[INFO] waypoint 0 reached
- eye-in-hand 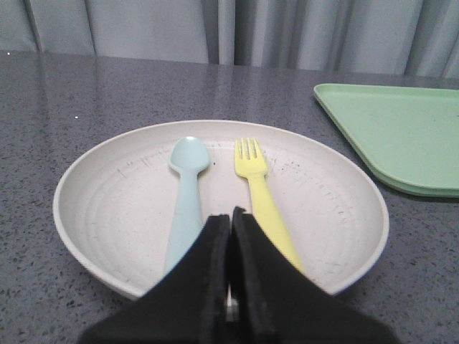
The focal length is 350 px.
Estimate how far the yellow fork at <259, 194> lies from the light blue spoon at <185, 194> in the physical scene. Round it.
Approx. 5 cm
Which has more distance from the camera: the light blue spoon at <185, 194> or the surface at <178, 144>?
The surface at <178, 144>
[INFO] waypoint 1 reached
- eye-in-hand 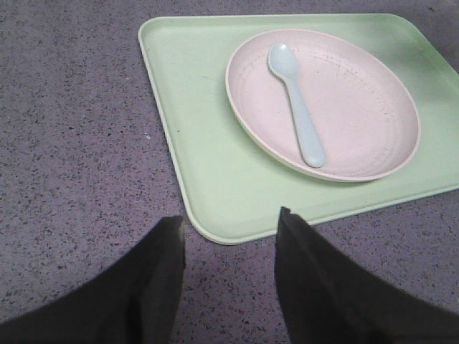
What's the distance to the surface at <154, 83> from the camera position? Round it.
Approx. 33 cm
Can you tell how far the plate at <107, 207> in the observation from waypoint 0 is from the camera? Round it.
Approx. 23 cm
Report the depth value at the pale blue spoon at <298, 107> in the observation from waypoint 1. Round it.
Approx. 35 cm
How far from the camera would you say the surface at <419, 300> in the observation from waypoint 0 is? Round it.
Approx. 19 cm
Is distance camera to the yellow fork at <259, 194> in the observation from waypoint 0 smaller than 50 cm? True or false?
True
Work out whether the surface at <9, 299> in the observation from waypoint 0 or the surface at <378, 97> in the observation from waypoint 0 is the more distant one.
The surface at <378, 97> in the observation from waypoint 0
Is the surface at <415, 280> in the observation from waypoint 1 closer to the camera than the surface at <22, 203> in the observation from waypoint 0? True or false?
False
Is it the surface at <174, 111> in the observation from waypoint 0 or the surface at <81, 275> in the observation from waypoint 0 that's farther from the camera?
The surface at <174, 111> in the observation from waypoint 0
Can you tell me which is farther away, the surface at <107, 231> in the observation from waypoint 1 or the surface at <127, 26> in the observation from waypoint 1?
The surface at <127, 26> in the observation from waypoint 1
